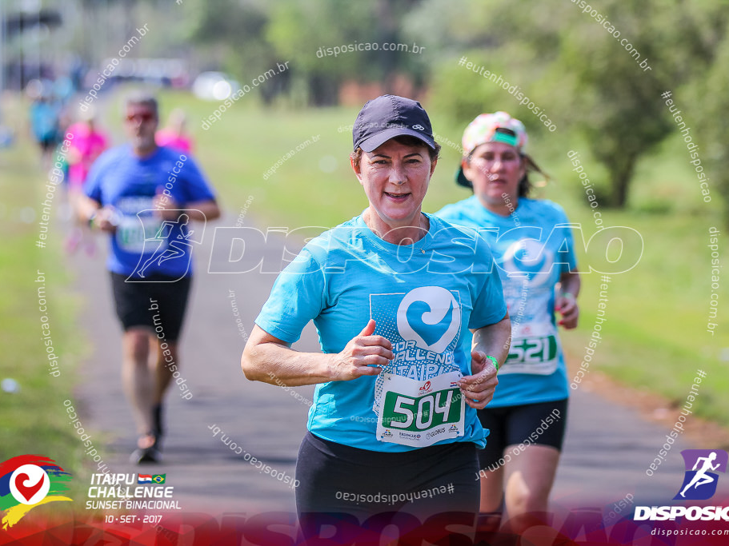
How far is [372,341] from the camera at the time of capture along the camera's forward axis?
5777 millimetres

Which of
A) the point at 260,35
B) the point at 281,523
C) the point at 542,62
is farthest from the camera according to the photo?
the point at 260,35

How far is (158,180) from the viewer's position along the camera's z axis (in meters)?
12.4

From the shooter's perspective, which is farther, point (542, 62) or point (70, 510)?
point (542, 62)

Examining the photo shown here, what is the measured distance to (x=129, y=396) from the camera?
1264cm

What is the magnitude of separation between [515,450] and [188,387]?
7.99 meters

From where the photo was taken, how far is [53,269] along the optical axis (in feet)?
92.2

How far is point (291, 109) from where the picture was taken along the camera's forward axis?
45.7 meters

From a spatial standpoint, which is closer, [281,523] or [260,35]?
[281,523]

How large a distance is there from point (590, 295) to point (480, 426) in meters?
18.6

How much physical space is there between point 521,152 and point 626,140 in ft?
87.9

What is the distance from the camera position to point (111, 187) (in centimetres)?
1246

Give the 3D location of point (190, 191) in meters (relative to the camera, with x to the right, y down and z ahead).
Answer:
(-1.10, -0.52, 12.71)

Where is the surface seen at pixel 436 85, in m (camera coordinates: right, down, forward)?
(2.01, -5.25, 56.14)

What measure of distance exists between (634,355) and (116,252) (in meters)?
7.81

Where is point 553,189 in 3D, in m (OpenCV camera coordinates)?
(3.81, -1.68, 40.57)

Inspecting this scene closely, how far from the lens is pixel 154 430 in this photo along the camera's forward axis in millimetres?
12478

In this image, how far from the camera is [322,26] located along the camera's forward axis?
45.3 metres

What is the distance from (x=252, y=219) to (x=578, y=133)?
6731mm

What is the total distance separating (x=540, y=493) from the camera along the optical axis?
333 inches

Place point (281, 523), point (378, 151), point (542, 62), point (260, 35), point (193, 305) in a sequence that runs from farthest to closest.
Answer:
point (260, 35), point (542, 62), point (193, 305), point (281, 523), point (378, 151)

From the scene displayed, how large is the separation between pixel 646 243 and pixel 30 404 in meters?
18.2

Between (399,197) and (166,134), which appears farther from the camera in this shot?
(166,134)
